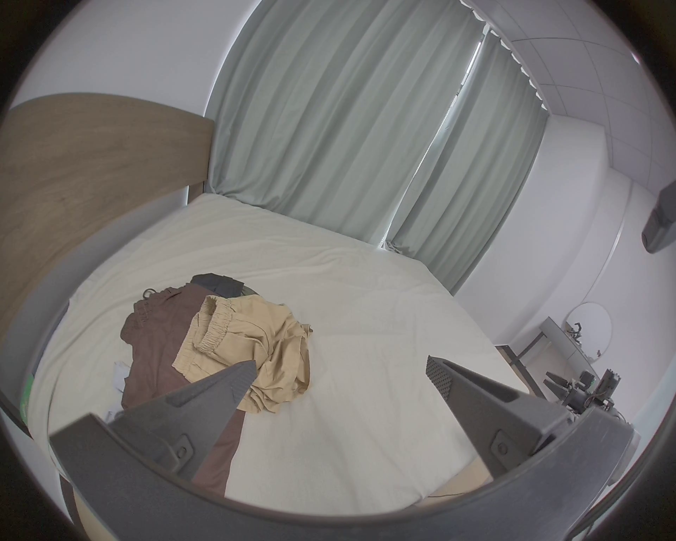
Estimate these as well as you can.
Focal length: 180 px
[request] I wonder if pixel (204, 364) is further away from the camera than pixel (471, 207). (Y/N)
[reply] N
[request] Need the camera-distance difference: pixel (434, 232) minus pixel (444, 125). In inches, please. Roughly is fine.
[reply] Along the optical axis, pixel (434, 232) is offset behind pixel (444, 125) by 24 inches.
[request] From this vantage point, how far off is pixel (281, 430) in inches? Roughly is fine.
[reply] The scene depth at pixel (281, 430) is 11 inches.
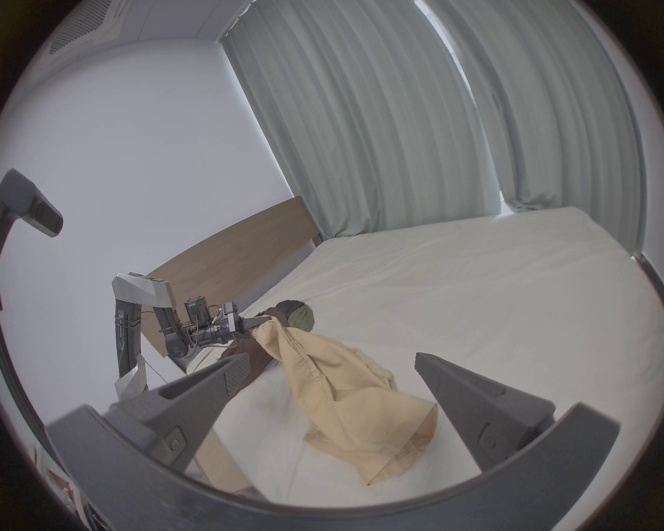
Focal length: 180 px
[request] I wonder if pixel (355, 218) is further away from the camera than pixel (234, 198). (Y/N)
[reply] Y
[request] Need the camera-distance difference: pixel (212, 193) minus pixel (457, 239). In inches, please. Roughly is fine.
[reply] Along the optical axis, pixel (212, 193) is offset behind pixel (457, 239) by 9 inches.
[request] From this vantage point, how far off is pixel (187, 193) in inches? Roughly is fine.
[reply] The scene depth at pixel (187, 193) is 36 inches.
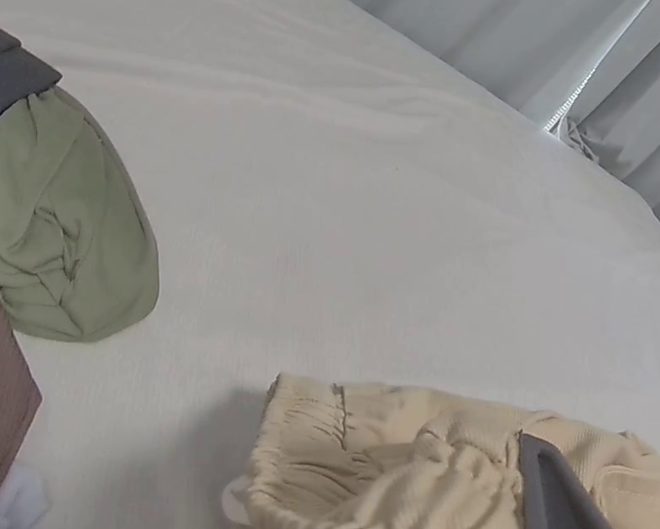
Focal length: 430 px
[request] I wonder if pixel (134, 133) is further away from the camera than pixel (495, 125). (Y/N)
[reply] N
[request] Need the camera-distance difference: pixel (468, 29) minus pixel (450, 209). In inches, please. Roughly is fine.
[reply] Along the optical axis, pixel (468, 29) is offset behind pixel (450, 209) by 21 inches.
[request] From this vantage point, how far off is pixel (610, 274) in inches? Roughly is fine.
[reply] The scene depth at pixel (610, 274) is 23 inches.
